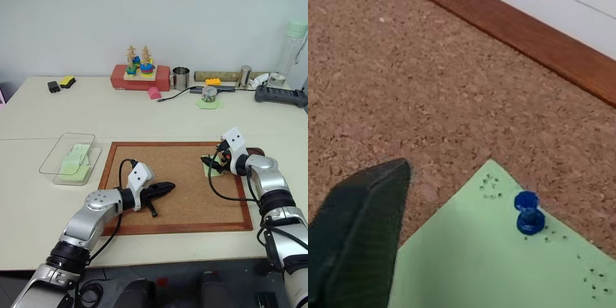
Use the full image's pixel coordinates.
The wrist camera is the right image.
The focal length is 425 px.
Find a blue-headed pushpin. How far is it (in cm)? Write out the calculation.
Pixel: (528, 213)
Opposite edges: (527, 191), (532, 234)
Apparent size = √((532 - 527)² + (234 - 191)²) = 43 px
Physical size ≈ 1.1 cm
Depth = focal length · physical size / apparent size = 425 · 1.1 / 43 = 10.9 cm
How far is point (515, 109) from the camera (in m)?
0.138
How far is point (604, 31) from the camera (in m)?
0.178
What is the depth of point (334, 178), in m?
0.122
